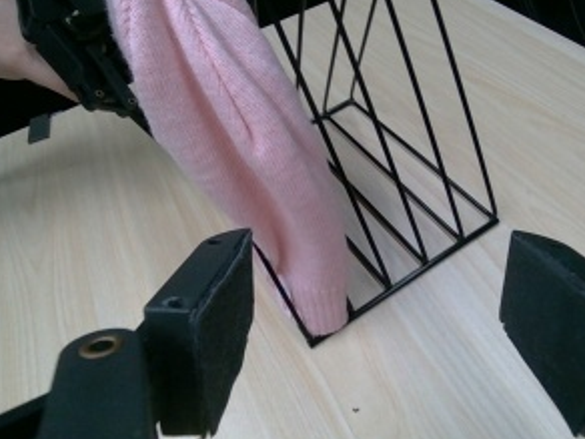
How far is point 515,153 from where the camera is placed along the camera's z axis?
0.340 m

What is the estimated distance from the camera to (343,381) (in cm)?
26.0

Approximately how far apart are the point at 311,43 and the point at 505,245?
32.9 cm

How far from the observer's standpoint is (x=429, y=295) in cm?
28.1

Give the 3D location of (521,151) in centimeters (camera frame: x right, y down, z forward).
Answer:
(18.8, -5.6, 34.0)

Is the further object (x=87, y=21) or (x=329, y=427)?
(x=87, y=21)

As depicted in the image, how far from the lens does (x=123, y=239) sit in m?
0.373

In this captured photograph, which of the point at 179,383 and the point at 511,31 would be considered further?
the point at 511,31

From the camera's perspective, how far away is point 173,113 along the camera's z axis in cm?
18.5

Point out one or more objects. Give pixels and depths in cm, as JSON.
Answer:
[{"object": "cloth", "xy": [243, 157], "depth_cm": 19.6}, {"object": "rack", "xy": [413, 147], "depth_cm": 36.6}]

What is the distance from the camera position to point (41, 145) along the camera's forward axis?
482 mm

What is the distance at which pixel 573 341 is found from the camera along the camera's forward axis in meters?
0.070

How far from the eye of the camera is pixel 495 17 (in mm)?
467

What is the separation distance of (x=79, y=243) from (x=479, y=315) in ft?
1.049

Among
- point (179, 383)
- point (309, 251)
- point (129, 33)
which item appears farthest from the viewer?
point (309, 251)

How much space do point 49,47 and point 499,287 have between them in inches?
13.44

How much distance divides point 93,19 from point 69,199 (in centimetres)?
16.8

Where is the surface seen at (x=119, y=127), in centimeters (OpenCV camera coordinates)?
(-17.8, -9.6, 47.3)
